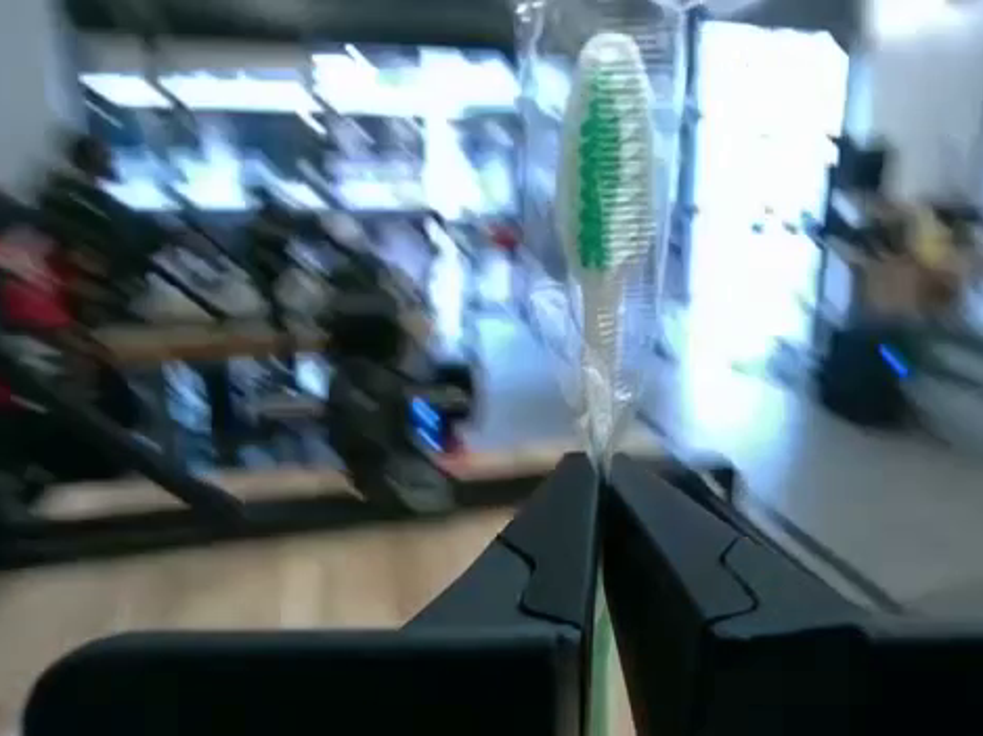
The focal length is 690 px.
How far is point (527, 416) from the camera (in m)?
3.157
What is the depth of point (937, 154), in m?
3.970
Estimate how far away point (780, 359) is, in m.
4.143
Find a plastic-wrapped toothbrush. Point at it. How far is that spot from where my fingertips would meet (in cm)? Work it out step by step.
Where the fingertips would meet: at (609, 487), depth ≈ 10.9 cm
Plastic-wrapped toothbrush: at (604, 175), depth ≈ 10.1 cm
Ahead = object depth - fingertip depth = 10.1 - 10.9 = -0.8 cm
Right of the fingertips ≈ -0.1 cm
Down from the fingertips ≈ -4.7 cm
Distance = √(ahead² + right² + down²) = √((-0.8)² + (-0.1)² + (-4.7)²) = 4.8 cm
